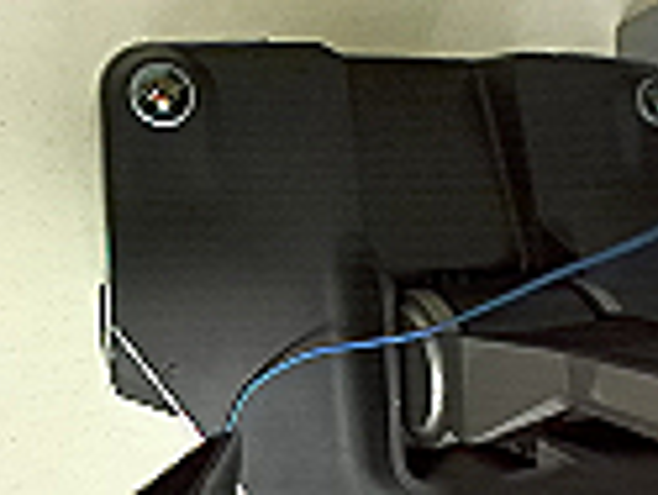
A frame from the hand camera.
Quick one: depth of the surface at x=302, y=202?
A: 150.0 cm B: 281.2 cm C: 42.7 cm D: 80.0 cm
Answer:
C
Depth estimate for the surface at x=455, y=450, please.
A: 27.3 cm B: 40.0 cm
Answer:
B
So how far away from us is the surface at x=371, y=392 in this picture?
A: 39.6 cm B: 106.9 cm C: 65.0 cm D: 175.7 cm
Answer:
A
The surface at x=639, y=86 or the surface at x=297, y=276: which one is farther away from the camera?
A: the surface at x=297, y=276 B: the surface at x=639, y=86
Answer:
B
